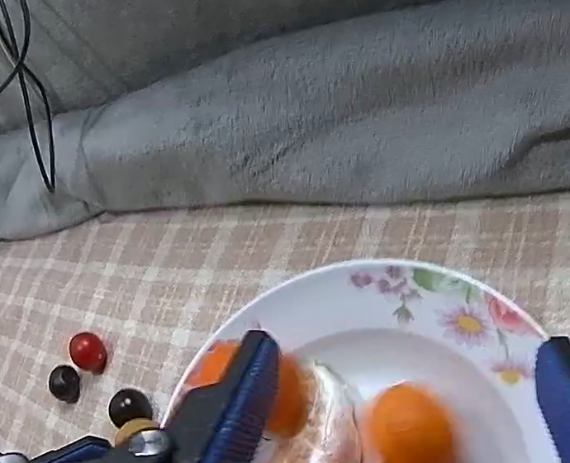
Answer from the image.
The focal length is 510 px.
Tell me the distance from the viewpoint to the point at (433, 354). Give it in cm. Approximately 18.6 cm.
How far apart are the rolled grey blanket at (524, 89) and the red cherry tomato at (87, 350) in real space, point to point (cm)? Approximately 28.7 cm.
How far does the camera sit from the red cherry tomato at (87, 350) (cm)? Approximately 30.2 cm.
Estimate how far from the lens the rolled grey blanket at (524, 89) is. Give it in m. Approximately 0.191 m.
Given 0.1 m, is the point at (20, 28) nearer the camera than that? No.
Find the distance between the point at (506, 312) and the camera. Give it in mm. Approximately 161 mm.
